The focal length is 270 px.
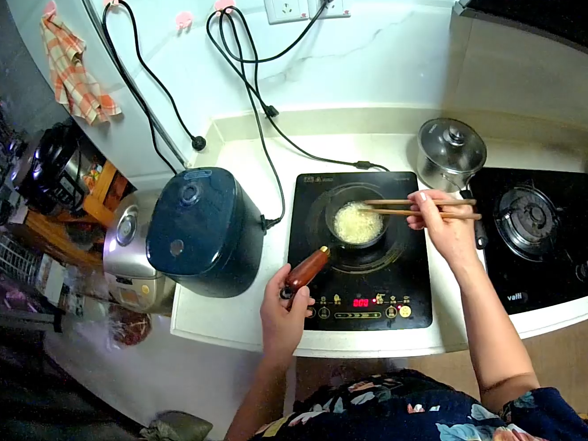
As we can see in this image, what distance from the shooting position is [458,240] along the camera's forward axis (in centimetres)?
31.6

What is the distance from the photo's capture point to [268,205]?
660 millimetres

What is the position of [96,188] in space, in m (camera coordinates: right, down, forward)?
(-0.570, -0.079, 0.626)

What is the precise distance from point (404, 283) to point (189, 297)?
48.0 centimetres

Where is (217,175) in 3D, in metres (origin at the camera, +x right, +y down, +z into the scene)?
(-0.152, -0.085, 0.517)

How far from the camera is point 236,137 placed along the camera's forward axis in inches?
31.16

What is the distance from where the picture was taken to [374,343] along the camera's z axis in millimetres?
476

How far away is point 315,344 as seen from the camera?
0.509 metres

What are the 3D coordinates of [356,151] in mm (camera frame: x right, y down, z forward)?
(160, -182, 687)

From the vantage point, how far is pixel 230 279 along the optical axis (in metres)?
0.508

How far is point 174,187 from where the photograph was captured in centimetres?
52.0

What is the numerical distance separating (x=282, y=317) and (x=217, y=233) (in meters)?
0.182

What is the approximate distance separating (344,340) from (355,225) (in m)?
0.233

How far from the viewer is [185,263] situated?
0.452m

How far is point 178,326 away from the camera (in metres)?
0.593
